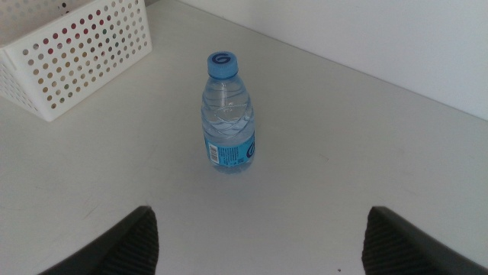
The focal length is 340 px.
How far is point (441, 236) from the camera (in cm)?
38.9
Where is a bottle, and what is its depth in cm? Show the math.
Location: (227, 114)
Opposite edges: (201, 111), (252, 107)
Apparent size = sqrt((252 - 201)^2 + (111 - 107)^2) = 51 px
Real size: about 5.9 cm
Depth = focal length * real size / apparent size = 340 * 5.9 / 51 = 39.3 cm
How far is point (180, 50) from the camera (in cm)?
67.7
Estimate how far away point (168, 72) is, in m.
0.626
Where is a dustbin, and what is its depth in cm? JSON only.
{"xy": [76, 62], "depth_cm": 52.2}
